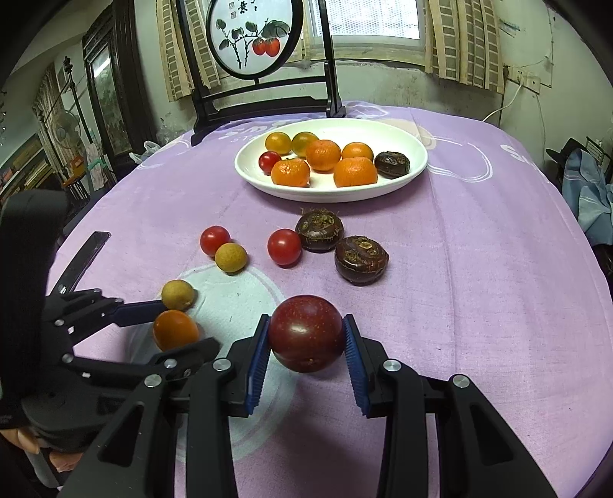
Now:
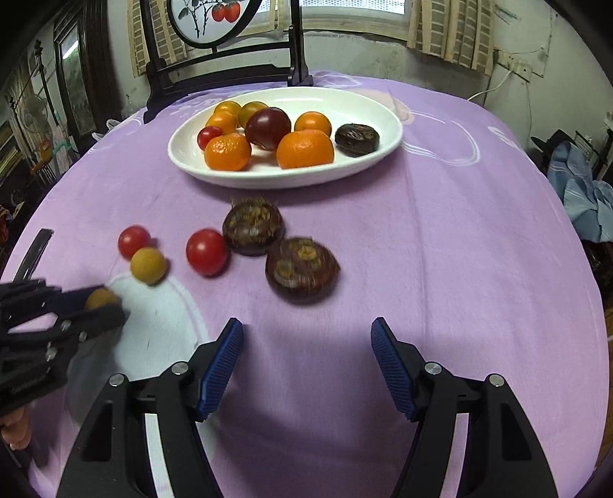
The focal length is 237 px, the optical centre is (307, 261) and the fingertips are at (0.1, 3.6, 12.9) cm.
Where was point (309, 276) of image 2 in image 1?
[369, 261]
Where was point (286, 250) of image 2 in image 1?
[351, 243]
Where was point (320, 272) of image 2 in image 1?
[377, 259]
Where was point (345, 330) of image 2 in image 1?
[394, 302]
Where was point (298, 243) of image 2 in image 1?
[358, 239]
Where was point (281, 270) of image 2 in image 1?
[348, 257]
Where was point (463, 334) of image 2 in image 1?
[483, 305]
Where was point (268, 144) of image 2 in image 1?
[322, 167]
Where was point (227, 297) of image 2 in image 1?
[303, 280]
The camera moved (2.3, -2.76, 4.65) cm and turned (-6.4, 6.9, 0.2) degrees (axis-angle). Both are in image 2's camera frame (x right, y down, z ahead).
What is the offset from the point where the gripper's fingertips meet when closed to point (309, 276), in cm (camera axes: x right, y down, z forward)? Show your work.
Match in image 1: (369, 261)
Lens distortion: small
Without the rotation = (369, 261) rotated by (6.4, -6.9, -0.2) degrees = (340, 235)
Disparity in y = 235 − 276 = -41 px
Pixels from centre = 235 − 261 = -26 px
Depth = (focal length × move down − pixels from centre × move ahead) / disparity = (237 × (-2.76) − (-26) × 4.65) / (-41) = (-654.12 − (-120.9)) / (-41) = -533.22 / (-41) = 13.0 cm
Right of the camera = (x − centre x) × depth / focal length = (309 − 307) × 13.0 / 237 = 0.1 cm
Down from the camera = (y − centre y) × depth / focal length = (276 − 261) × 13.0 / 237 = 0.8 cm
Offset = (right, down, depth) − fingertips = (0.1, 0.8, 13.0) − (0.1, 3.6, 12.9) = (0.0, -2.8, 0.1) cm
Is that point where the fingertips would close? no
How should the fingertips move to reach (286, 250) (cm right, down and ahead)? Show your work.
Match in image 1: (351, 243)
Lens distortion: small
Without the rotation = (351, 243) rotated by (6.4, -6.9, -0.2) degrees = (322, 216)
Disparity in x = 322 − 286 = 36 px
Pixels from centre = 322 − 307 = 15 px
Depth = (focal length × move right − pixels from centre × move ahead) / disparity = (237 × 2.3 − 15 × 4.65) / 36 = (545.1 − 69.75) / 36 = 475.35 / 36 = 13.2 cm
Right of the camera = (x − centre x) × depth / focal length = (286 − 307) × 13.2 / 237 = -1.2 cm
Down from the camera = (y − centre y) × depth / focal length = (250 − 261) × 13.2 / 237 = -0.6 cm
Offset = (right, down, depth) − fingertips = (-1.2, -0.6, 13.2) − (0.1, 3.6, 12.9) = (-1.3, -4.2, 0.3) cm
Is that point where the fingertips would close? no
